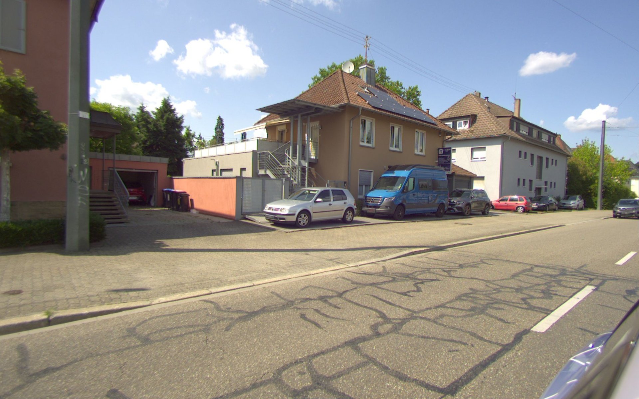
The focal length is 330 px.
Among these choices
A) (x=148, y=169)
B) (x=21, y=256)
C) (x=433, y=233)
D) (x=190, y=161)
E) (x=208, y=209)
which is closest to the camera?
(x=21, y=256)

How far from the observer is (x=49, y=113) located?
26.7 ft

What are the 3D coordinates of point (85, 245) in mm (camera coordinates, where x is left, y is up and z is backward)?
(4871, -1021, -7016)

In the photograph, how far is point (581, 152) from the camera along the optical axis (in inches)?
1909

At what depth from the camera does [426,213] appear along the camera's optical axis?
58.2ft

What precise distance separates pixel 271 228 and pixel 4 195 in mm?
6932

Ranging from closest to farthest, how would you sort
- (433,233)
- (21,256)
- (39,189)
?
(21,256), (39,189), (433,233)

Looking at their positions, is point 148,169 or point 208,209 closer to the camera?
point 208,209

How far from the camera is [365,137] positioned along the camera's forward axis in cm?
1869

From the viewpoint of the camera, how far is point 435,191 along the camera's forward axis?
1791 centimetres

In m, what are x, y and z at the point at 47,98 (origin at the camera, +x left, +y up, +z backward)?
(7.63, 2.67, -9.42)

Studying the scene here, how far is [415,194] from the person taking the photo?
16.6 m

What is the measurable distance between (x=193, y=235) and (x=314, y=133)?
11488 millimetres

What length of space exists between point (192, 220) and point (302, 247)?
6565 millimetres

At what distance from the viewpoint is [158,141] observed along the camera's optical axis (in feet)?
165

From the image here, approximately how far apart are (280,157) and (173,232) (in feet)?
32.1

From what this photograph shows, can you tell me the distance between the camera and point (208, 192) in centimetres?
1559

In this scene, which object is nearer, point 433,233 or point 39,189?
point 39,189

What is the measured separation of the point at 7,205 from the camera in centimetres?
730

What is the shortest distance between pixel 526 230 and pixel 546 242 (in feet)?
11.3

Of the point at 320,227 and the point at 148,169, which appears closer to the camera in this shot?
the point at 320,227

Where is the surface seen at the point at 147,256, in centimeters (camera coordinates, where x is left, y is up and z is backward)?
(348, -121, -686)

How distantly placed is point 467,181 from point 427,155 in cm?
817
